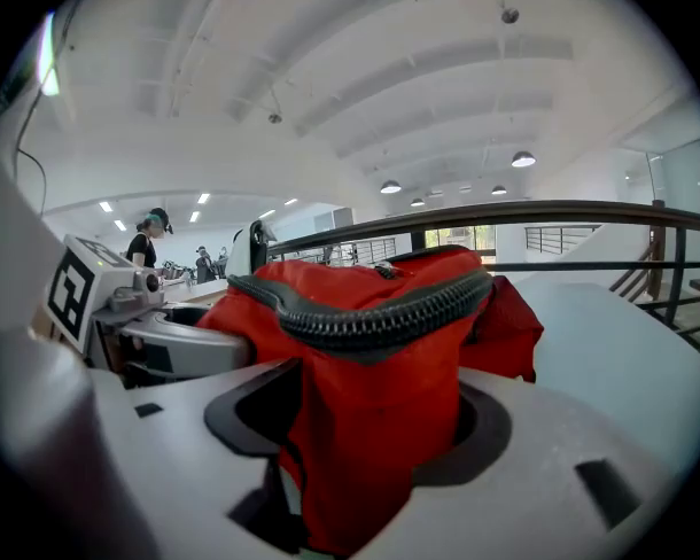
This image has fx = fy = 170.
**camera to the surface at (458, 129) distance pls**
About 289.6 cm

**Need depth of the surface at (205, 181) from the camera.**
About 221.4 cm

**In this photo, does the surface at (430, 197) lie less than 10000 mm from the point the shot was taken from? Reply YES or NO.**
YES

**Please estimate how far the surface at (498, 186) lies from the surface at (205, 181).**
About 742.9 cm

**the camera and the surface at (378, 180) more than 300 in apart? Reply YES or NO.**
NO

